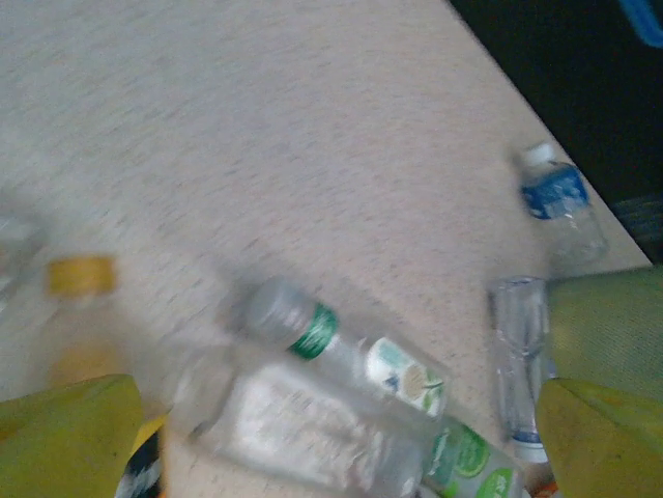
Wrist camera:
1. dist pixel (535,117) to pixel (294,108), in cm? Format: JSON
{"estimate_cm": 41.7}
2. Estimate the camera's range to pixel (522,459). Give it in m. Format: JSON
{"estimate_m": 0.399}
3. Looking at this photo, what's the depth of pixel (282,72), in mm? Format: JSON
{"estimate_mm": 330}
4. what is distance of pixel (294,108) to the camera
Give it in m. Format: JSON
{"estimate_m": 0.332}
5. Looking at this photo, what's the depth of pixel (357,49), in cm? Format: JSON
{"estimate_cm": 38.6}
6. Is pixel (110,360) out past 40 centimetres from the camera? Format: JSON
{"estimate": false}
